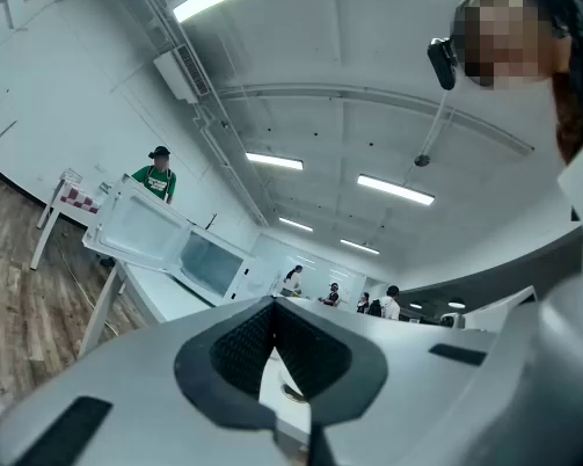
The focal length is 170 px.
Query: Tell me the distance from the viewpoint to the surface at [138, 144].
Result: about 2.03 m
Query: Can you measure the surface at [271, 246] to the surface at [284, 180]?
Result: about 2.27 m
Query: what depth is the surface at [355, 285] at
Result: about 5.16 m
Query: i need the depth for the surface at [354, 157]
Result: about 3.11 m
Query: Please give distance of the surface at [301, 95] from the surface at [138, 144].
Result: about 2.82 m
